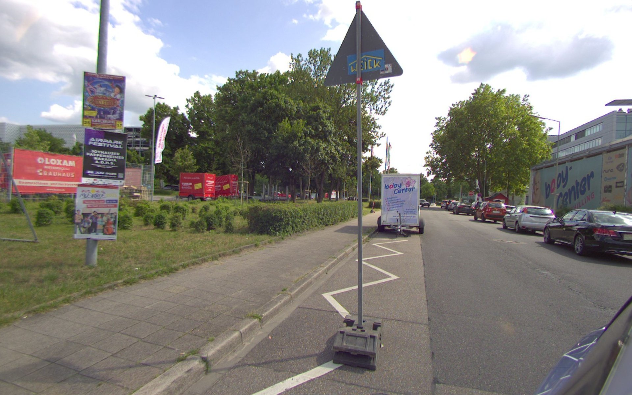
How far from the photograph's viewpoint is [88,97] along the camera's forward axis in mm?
5140

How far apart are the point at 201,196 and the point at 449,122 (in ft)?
159

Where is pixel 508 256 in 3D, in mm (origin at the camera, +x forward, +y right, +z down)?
(8887, 5340, 1642)

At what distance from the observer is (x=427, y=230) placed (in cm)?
1555

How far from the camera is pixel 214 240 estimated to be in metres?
8.18

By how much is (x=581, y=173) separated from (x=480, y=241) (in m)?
32.1

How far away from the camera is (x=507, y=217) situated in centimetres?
1986

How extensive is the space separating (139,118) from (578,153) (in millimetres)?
76414

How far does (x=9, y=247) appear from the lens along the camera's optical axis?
20.0ft

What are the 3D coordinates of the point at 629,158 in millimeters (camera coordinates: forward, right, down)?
(26764, 26059, -2785)

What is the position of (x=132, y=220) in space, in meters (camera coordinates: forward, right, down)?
(11.36, -6.25, 0.88)

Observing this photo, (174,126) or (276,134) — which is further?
(174,126)

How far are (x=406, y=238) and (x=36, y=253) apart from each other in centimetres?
1066

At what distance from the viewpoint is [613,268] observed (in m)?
8.07

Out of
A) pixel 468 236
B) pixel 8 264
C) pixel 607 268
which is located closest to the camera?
pixel 8 264

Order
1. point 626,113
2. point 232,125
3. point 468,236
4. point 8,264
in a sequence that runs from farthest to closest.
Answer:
point 626,113
point 232,125
point 468,236
point 8,264

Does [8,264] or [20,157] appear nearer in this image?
[8,264]

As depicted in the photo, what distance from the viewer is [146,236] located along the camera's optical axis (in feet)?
26.9

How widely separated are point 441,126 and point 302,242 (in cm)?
5821

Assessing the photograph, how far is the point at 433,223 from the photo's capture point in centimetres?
2041

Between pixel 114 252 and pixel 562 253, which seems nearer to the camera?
pixel 114 252

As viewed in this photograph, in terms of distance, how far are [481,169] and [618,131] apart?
50.2 m

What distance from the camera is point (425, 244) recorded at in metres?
10.7
